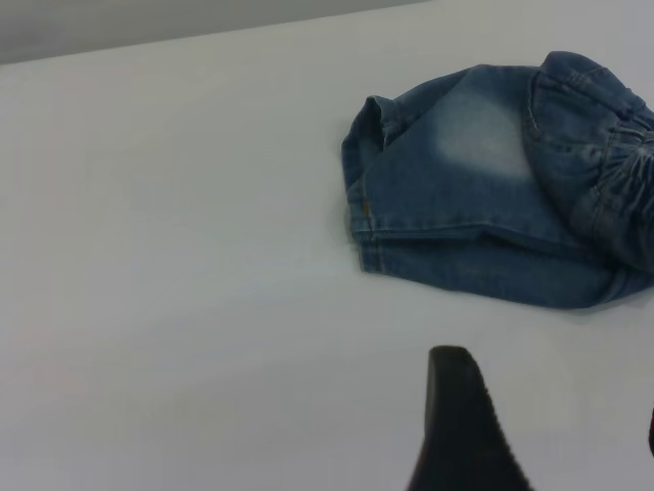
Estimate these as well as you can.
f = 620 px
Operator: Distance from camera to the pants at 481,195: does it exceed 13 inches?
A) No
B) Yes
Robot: B) Yes
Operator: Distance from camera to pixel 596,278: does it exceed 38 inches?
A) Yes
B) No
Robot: B) No
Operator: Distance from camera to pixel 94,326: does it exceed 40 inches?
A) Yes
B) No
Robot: B) No
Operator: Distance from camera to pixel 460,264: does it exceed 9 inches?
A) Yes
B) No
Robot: A) Yes
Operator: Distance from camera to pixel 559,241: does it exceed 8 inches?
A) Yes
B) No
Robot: A) Yes
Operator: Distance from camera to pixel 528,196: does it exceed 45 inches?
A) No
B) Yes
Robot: A) No
